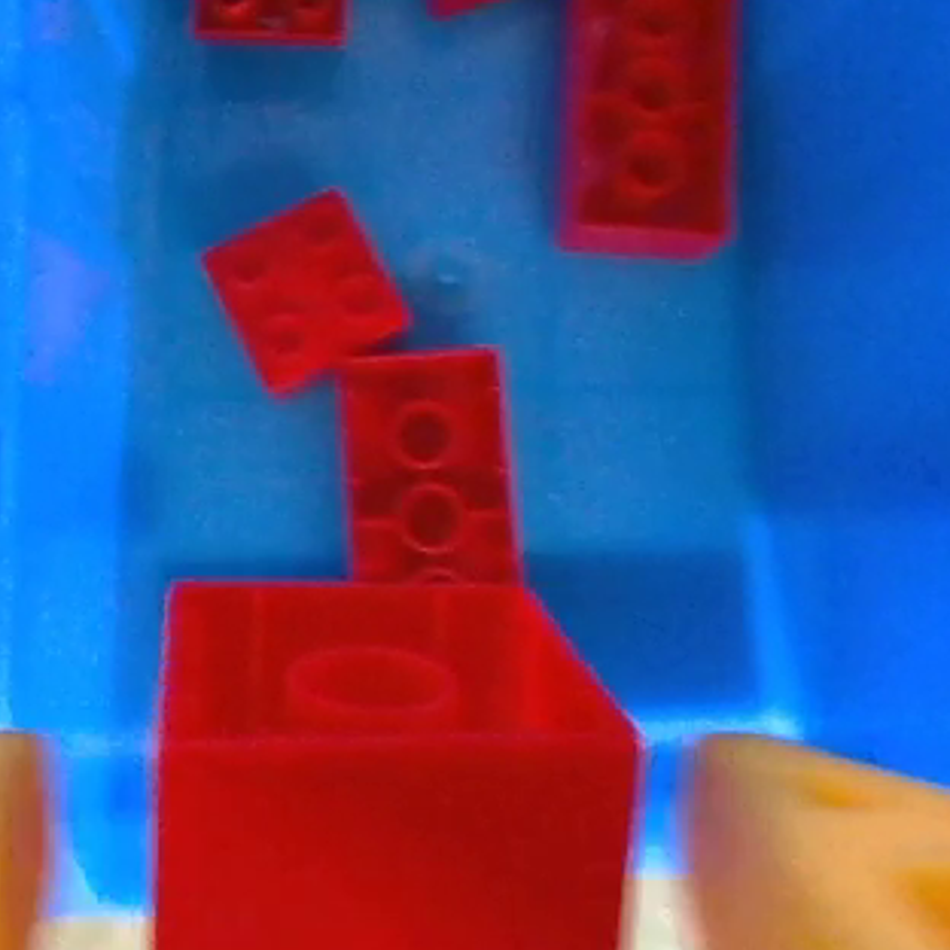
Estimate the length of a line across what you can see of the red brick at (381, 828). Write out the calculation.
Physical size ~ 3.0 cm
Edge pixels: (156, 828), (634, 828)
Apparent size = 634 - 156 = 478 px
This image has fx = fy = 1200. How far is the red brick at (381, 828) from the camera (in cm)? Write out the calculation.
Distance from the camera = focal length * physical size / apparent size = 1200 * 3.0 / 478 = 7.5 cm
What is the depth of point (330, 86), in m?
0.264
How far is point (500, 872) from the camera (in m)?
0.077
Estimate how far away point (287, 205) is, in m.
0.260
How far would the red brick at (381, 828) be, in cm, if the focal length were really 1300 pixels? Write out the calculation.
Distance from the camera = focal length * physical size / apparent size = 1300 * 3.0 / 478 = 8.2 cm
